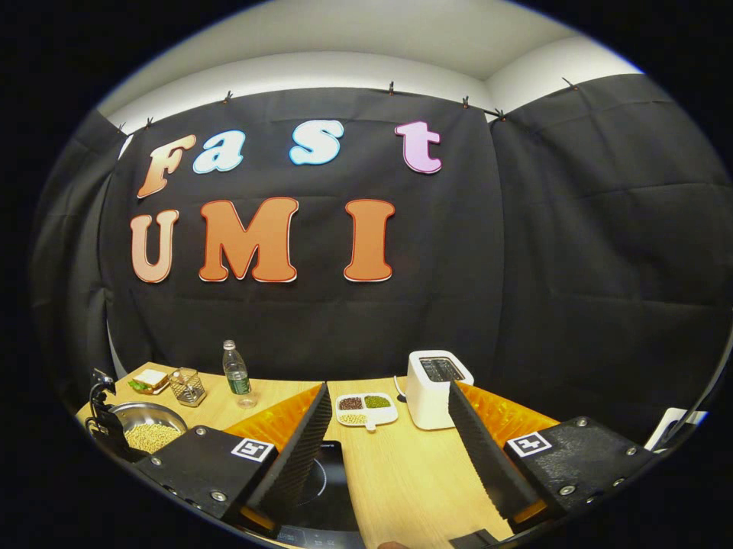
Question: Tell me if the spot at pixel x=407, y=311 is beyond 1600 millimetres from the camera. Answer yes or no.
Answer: no

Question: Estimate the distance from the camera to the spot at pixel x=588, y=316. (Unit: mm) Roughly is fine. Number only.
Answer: 486

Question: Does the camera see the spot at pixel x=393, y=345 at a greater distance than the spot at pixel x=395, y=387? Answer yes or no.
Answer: yes

